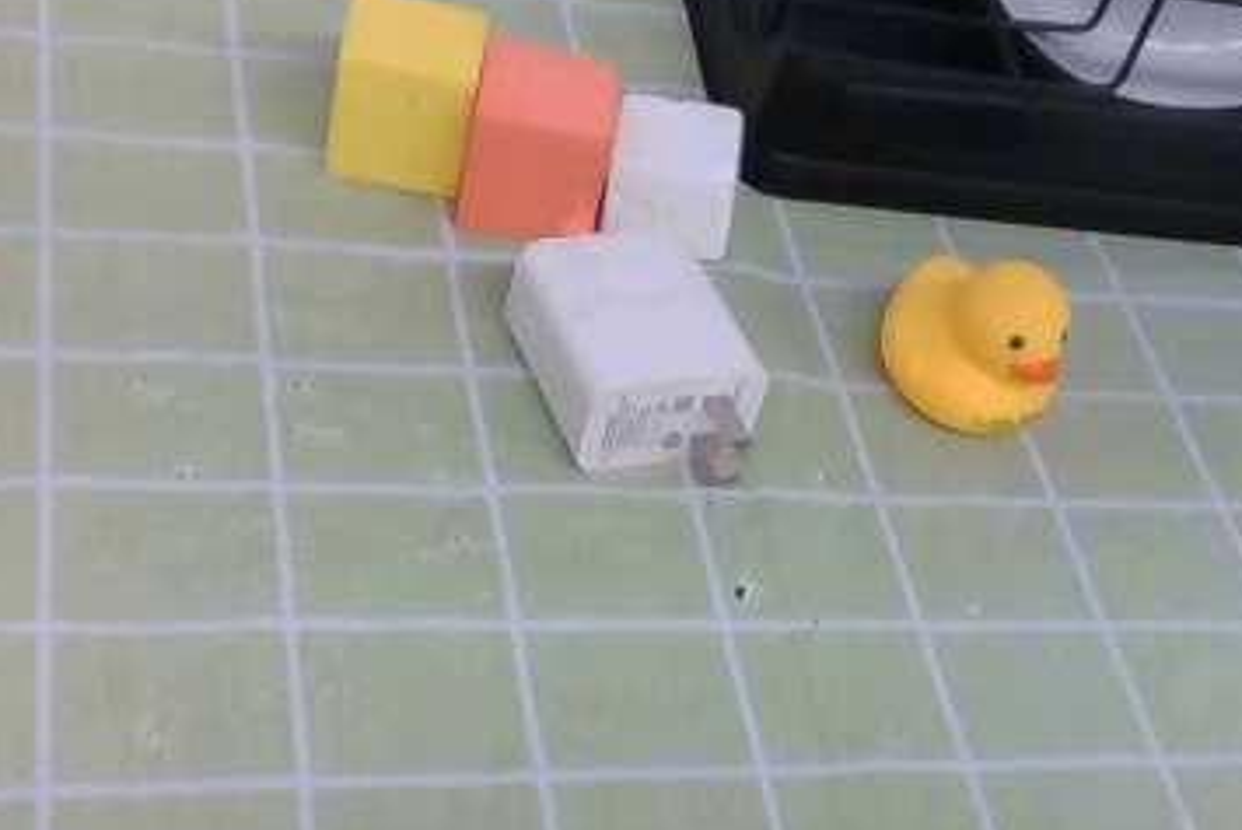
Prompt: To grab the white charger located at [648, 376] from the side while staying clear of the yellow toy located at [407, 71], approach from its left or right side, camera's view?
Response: right

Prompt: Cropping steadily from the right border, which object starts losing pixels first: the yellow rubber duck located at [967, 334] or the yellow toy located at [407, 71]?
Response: the yellow rubber duck

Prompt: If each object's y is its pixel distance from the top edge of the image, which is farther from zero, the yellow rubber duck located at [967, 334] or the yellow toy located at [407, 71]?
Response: the yellow rubber duck

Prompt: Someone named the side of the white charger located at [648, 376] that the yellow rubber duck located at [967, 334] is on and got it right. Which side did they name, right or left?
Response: right

